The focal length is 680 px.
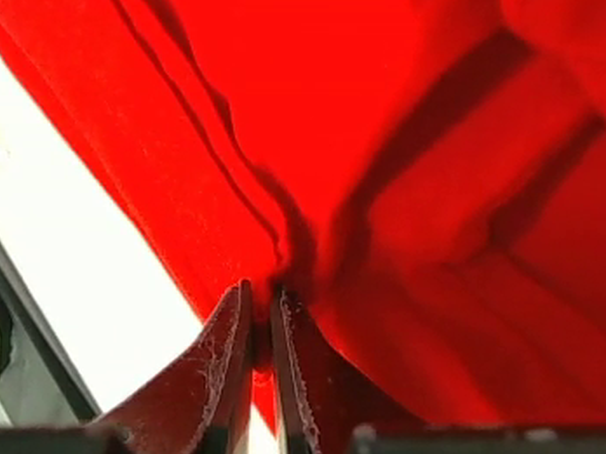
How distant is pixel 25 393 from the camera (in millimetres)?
394

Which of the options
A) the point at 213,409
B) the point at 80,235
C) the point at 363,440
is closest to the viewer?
the point at 363,440

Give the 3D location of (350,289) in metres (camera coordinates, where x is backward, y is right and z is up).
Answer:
(-0.139, 0.010, -0.013)

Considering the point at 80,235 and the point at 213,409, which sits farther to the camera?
the point at 80,235

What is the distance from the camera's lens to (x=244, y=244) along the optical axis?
0.488 feet

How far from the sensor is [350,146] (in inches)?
4.71

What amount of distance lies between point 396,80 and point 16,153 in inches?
9.00

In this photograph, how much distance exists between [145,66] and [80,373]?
19.9 centimetres

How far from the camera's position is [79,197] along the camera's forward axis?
253 millimetres

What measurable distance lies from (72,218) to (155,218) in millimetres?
99

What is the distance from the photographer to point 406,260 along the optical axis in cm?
12.4

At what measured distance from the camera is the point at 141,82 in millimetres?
163

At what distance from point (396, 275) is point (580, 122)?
46mm

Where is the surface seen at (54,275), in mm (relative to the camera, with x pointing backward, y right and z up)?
(-302, -112, -22)

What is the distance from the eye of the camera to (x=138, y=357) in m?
0.260

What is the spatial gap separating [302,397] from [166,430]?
2.0cm

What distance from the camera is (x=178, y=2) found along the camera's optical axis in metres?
0.151

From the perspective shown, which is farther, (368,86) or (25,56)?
(25,56)

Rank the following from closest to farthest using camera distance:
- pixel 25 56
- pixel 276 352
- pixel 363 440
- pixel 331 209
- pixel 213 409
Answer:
pixel 363 440 → pixel 213 409 → pixel 276 352 → pixel 331 209 → pixel 25 56

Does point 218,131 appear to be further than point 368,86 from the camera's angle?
Yes

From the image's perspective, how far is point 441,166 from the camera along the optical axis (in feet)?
0.370

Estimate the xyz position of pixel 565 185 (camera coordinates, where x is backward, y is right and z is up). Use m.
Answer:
(-0.104, 0.039, 0.006)
